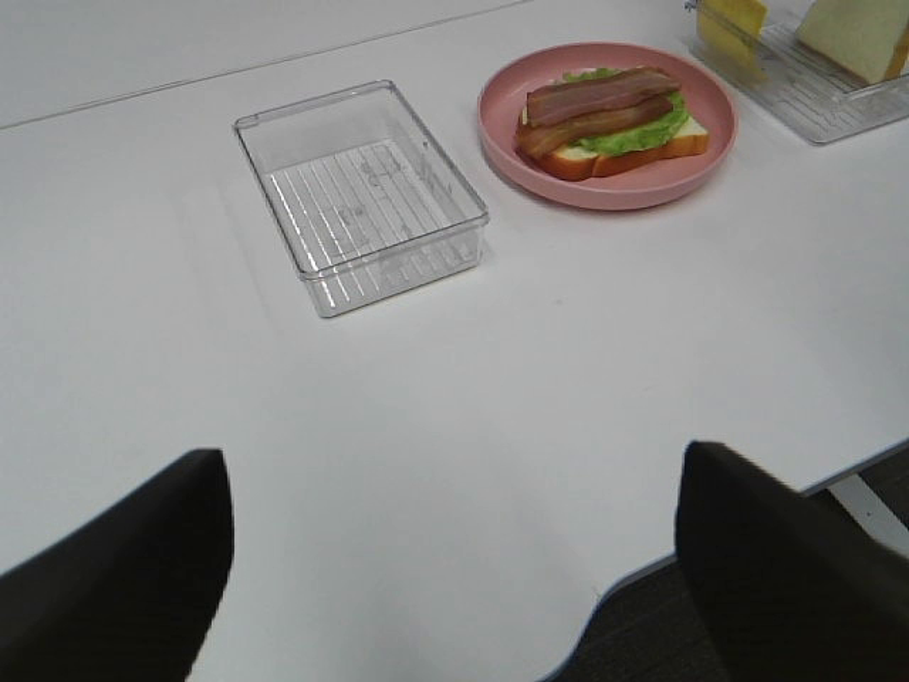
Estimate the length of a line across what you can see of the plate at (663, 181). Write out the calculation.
True size ≈ 20.4 cm
Opposite edges: (479, 126), (736, 126)
Apparent size = 736 - 479 = 257 px
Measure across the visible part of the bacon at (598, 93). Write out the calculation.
True size ≈ 12.1 cm
Opposite edges: (527, 110), (670, 77)
Apparent size = sqrt((670 - 527)^2 + (110 - 77)^2) = 147 px
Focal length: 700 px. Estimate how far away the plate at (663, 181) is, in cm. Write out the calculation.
Depth = focal length * true size / apparent size = 700 * 20.4 / 257 = 55.6 cm
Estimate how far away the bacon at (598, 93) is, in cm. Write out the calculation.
Depth = focal length * true size / apparent size = 700 * 12.1 / 147 = 57.6 cm
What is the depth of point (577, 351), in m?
0.452
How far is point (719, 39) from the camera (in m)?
0.641
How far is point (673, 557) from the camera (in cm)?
36.7
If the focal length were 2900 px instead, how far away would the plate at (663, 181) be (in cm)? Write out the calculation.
Depth = focal length * true size / apparent size = 2900 * 20.4 / 257 = 230.2 cm
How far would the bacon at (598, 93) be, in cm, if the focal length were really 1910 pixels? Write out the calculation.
Depth = focal length * true size / apparent size = 1910 * 12.1 / 147 = 157.2 cm
